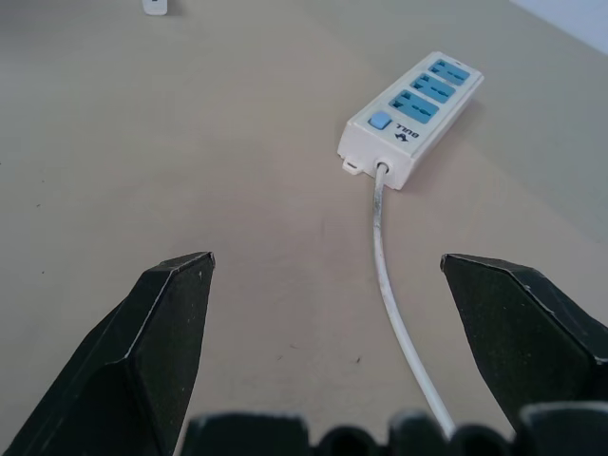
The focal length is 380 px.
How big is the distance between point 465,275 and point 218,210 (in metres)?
0.19

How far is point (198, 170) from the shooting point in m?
0.27

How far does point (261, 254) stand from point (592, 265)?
0.27 metres

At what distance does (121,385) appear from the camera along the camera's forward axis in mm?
59

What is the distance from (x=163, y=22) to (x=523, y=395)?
16.99 inches

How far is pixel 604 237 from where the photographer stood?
328mm

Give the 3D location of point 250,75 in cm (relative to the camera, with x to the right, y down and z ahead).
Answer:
(-4.7, -14.5, 35.6)

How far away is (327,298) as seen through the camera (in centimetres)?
23.0

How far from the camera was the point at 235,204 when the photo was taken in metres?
0.26

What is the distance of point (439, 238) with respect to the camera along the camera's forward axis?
0.28 m

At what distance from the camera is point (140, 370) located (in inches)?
2.37

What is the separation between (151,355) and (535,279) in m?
0.07

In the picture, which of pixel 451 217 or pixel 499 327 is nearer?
pixel 499 327

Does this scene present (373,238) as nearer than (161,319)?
No

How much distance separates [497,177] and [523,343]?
312 mm

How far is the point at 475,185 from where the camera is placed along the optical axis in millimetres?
326

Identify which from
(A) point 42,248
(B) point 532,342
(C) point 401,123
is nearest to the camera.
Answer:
(B) point 532,342

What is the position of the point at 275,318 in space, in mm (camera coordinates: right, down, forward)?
(-14, 52, 215)

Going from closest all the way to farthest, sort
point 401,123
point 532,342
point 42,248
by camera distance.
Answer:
point 532,342 → point 42,248 → point 401,123

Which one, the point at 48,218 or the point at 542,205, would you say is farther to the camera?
the point at 542,205

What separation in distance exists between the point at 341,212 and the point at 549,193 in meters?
0.22

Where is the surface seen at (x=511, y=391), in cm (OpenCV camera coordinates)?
(4.2, 3.3, 7.4)

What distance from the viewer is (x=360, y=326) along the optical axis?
22.3cm
